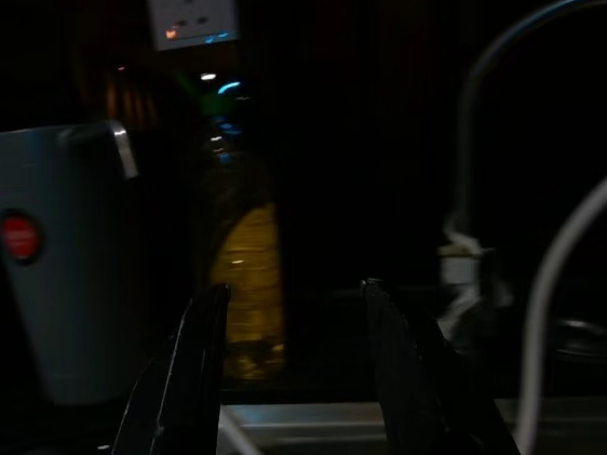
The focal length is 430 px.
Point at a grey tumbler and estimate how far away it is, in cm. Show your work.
Position in the image: (40, 258)
Opposite edges: (46, 127), (85, 404)
Apparent span = √((85 − 46)² + (404 − 127)²) = 280 px
True span ≈ 23.6 cm
Depth = focal length × true span ÷ apparent span = 430 × 23.6 ÷ 280 = 36.2 cm
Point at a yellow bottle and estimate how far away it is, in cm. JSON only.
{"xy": [245, 280], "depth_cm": 40.4}
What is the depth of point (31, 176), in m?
0.330
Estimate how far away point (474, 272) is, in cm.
36.6
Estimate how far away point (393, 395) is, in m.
0.084
